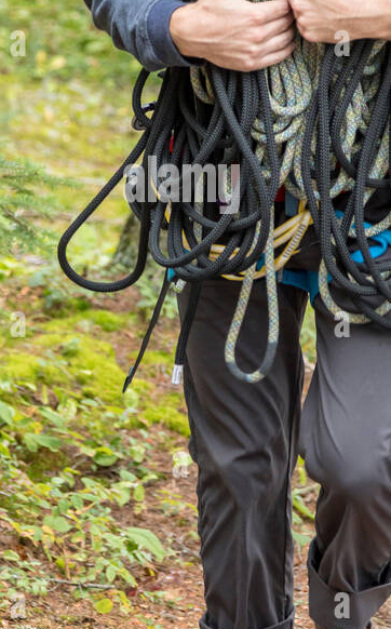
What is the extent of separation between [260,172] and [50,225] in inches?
149

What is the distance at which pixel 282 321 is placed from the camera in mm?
2959

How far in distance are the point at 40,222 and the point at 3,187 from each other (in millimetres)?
2486

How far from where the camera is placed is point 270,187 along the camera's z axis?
2.73m

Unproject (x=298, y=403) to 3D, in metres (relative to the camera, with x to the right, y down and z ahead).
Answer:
(0.23, 0.20, 3.12)

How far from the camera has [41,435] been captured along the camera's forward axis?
15.4 ft

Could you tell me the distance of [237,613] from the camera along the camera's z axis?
3.02m

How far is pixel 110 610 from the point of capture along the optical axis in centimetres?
399

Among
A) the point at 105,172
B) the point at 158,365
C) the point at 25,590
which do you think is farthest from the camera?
the point at 105,172

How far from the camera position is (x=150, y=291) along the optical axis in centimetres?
590

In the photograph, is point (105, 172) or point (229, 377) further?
point (105, 172)

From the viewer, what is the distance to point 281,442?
117 inches

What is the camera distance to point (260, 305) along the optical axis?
293 centimetres

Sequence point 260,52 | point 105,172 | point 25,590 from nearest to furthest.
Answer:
point 260,52 → point 25,590 → point 105,172

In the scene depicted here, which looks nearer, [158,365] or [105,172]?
[158,365]

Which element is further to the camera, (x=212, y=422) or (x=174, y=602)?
(x=174, y=602)

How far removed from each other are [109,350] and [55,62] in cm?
469

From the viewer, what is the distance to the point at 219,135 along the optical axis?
2.77 m

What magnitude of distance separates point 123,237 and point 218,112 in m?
3.29

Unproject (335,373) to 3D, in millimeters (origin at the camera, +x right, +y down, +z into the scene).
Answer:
(288, 120, 2858)

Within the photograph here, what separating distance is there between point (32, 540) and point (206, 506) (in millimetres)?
1294

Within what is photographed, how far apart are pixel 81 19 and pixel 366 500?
323 inches

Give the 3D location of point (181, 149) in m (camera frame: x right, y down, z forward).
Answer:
(-0.03, -0.35, 2.90)
